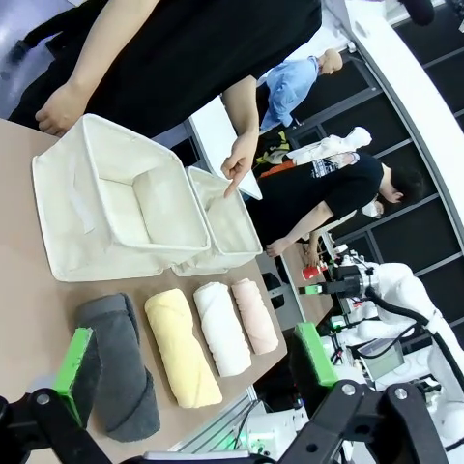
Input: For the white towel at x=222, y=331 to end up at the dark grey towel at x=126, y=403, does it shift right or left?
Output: left
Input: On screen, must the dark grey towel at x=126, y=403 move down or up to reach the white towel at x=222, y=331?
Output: up
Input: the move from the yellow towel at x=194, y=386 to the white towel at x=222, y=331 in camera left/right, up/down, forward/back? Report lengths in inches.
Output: right by 2.4 / up by 2.1 / forward by 6.7
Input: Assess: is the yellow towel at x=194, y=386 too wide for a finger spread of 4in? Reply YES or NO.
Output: NO
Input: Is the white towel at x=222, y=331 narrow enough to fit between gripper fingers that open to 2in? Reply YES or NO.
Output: NO
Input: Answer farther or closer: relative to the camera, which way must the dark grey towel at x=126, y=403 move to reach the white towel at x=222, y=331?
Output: farther
